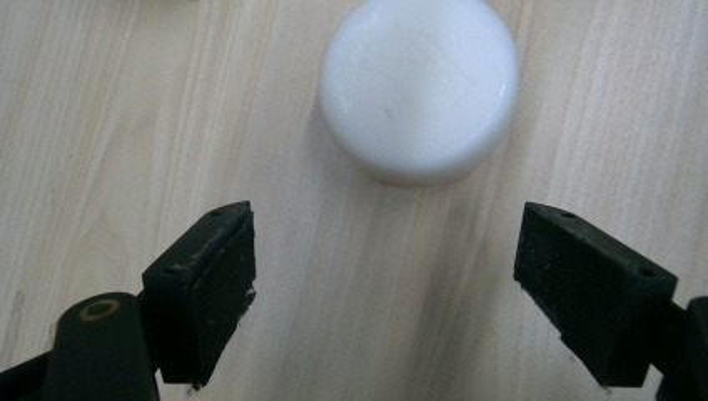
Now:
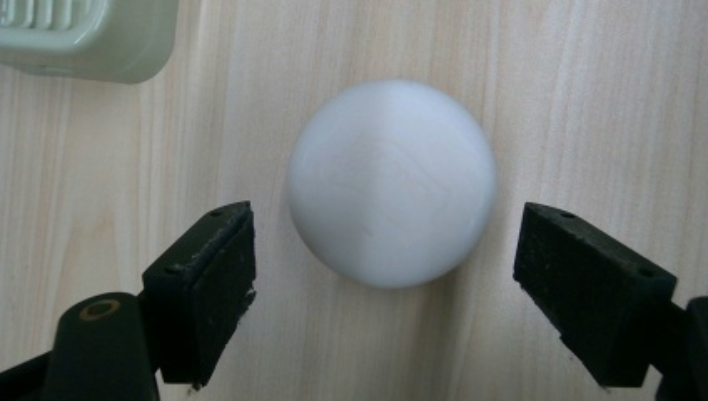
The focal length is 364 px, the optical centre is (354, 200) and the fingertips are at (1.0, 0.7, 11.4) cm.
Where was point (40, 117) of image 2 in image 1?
[110, 24]
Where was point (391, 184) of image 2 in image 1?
[418, 71]
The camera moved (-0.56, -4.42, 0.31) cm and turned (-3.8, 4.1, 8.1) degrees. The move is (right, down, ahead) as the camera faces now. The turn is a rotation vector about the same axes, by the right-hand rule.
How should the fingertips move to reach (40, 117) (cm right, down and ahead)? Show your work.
Match in image 1: (110, 24)
Lens distortion: small
Corrected for the turn = (110, 24) rotated by (3.8, -4.1, -8.1) degrees = (34, 24)
Shift in y = 24 − 117 = -93 px
Pixels from centre = 24 − 200 = -176 px
Depth = (focal length × move down − pixels from centre × move ahead) / shift = (364 × (-4.42) − (-176) × 0.31) / (-93) = (-1608.88 − (-54.56)) / (-93) = -1554.32 / (-93) = 16.7 cm
Right of the camera = (x − centre x) × depth / focal length = (40 − 354) × 16.7 / 364 = -14.4 cm
Down from the camera = (y − centre y) × depth / focal length = (117 − 200) × 16.7 / 364 = -3.8 cm
From the fingertips = (right, down, depth) − fingertips = (-14.4, -3.8, 16.7) − (1.0, 0.7, 11.4) = (-15.4, -4.5, 5.3) cm
Would the fingertips close on that exact spot? no
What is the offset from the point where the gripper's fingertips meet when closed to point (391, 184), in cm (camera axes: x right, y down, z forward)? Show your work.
Match in image 1: (418, 71)
Lens distortion: small
Corrected for the turn = (418, 71) rotated by (3.8, -4.1, -8.1) degrees = (372, 38)
Shift in y = 38 − 184 = -146 px
Pixels from centre = 38 − 200 = -162 px
Depth = (focal length × move down − pixels from centre × move ahead) / shift = (364 × (-4.42) − (-162) × 0.31) / (-146) = (-1608.88 − (-50.22)) / (-146) = -1558.66 / (-146) = 10.7 cm
Right of the camera = (x − centre x) × depth / focal length = (391 − 354) × 10.7 / 364 = 1.1 cm
Down from the camera = (y − centre y) × depth / focal length = (184 − 200) × 10.7 / 364 = -0.5 cm
From the fingertips = (right, down, depth) − fingertips = (1.1, -0.5, 10.7) − (1.0, 0.7, 11.4) = (0.1, -1.2, -0.7) cm
Would the fingertips close on that exact spot? maybe
